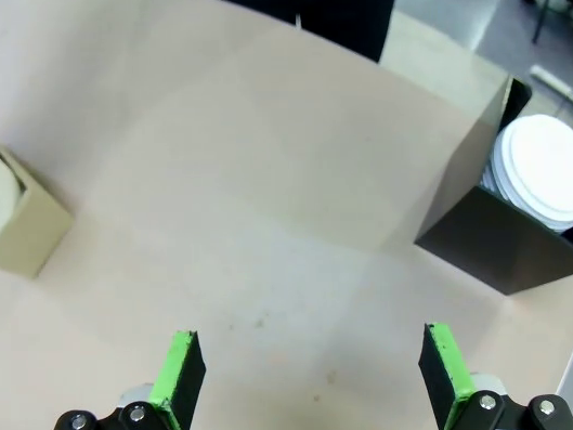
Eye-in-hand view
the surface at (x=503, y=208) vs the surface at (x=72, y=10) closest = surface at (x=503, y=208)
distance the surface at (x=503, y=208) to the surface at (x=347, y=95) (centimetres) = 23.3
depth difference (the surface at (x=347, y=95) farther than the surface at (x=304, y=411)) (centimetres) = 9.7
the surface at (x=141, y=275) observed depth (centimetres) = 35.1
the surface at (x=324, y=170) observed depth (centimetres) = 38.0
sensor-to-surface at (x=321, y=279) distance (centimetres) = 34.7
